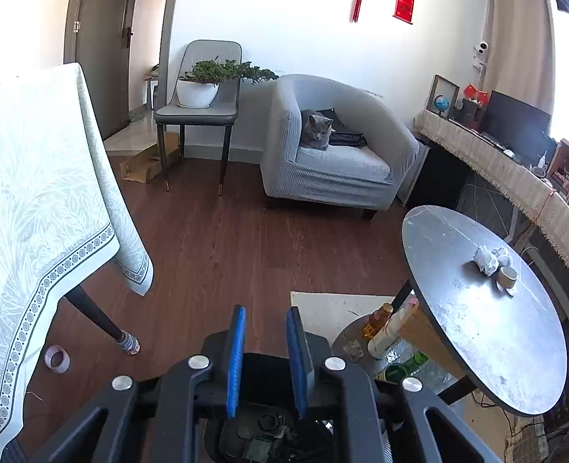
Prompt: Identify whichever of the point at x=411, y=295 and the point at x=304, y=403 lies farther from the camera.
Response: point at x=411, y=295

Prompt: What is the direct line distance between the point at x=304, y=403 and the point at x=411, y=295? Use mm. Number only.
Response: 662

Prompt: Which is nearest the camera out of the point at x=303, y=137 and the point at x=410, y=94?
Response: point at x=303, y=137

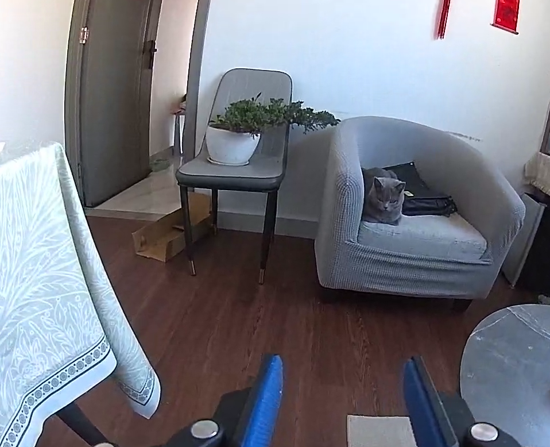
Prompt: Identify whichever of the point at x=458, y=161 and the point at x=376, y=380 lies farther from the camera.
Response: point at x=458, y=161

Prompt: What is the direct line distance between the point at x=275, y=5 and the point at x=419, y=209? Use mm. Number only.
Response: 1150

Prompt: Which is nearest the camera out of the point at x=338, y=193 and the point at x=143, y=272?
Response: point at x=338, y=193

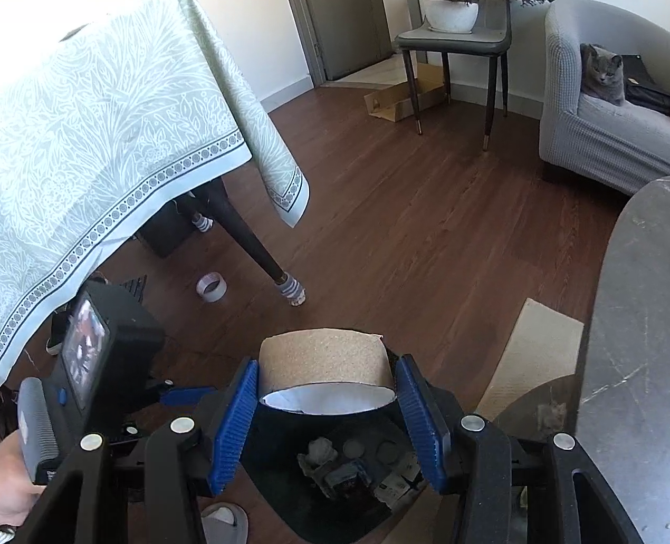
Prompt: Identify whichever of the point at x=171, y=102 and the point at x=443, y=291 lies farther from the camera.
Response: point at x=443, y=291

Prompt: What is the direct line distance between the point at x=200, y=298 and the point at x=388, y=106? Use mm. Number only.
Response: 1245

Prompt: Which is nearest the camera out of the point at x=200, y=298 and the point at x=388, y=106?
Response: point at x=200, y=298

